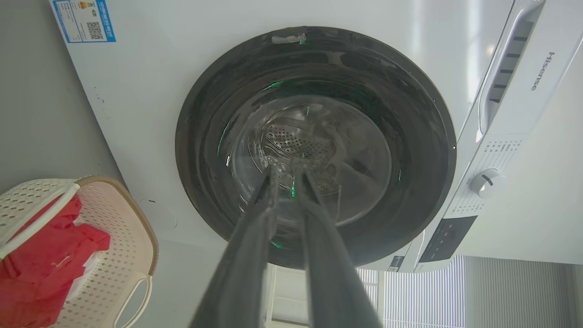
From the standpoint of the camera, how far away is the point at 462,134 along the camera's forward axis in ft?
1.24

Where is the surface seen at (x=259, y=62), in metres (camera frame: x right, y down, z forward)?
(-0.048, -0.144, 0.344)

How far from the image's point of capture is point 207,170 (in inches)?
17.70

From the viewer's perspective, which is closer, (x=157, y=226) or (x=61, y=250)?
(x=61, y=250)

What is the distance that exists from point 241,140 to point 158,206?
32.3cm

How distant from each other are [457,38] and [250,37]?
29.8cm

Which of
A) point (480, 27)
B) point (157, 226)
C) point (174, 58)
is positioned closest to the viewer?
point (480, 27)

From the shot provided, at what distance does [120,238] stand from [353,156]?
541mm

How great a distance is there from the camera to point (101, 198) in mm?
415

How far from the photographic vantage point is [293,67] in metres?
0.34

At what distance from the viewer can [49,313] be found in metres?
0.37

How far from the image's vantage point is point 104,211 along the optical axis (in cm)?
44.0

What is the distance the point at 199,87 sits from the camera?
376mm

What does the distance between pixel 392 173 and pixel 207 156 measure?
0.35 metres

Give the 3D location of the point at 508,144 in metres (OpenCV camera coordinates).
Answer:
(0.393, -0.021, 0.392)

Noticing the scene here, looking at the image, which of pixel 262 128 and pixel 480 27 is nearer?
pixel 480 27

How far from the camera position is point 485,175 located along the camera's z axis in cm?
41.7
